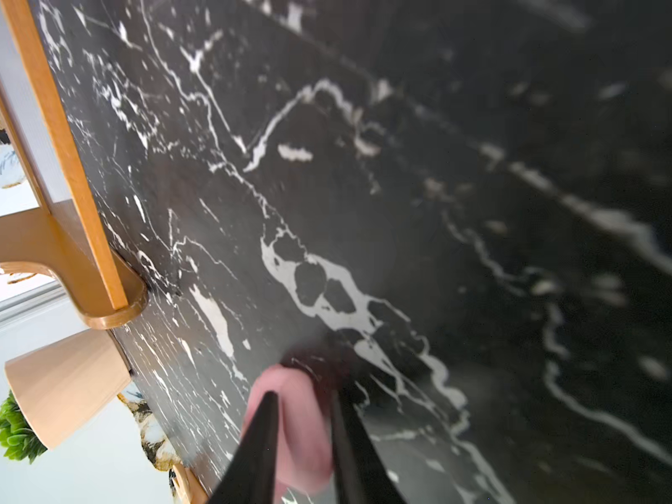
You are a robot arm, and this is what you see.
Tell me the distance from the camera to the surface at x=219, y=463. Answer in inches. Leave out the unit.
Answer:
9.8
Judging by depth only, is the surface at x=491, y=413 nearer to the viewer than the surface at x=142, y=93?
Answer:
yes
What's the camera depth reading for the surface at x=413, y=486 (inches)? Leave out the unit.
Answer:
3.6
